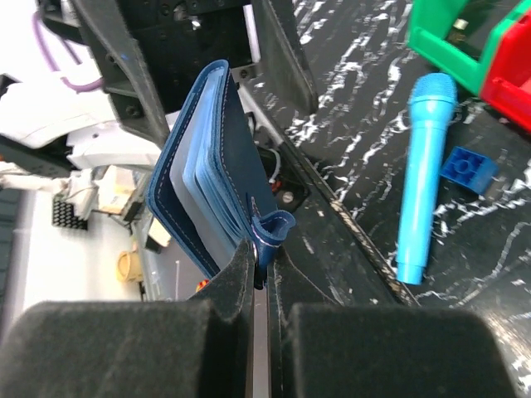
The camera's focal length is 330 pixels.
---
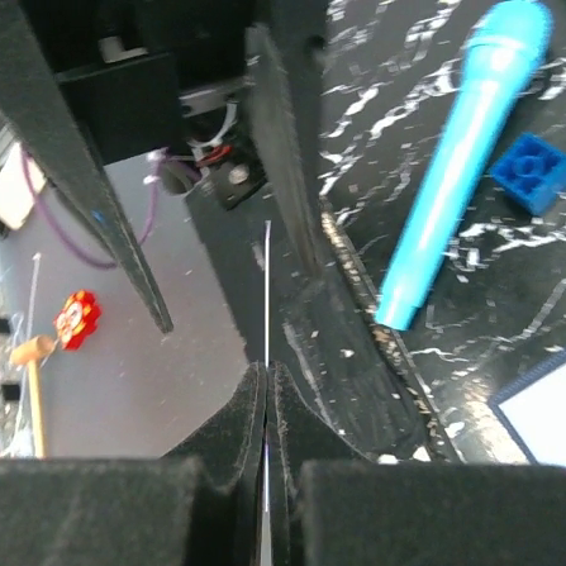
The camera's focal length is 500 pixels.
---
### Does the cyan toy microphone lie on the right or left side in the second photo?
right

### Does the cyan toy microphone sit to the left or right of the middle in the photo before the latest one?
right

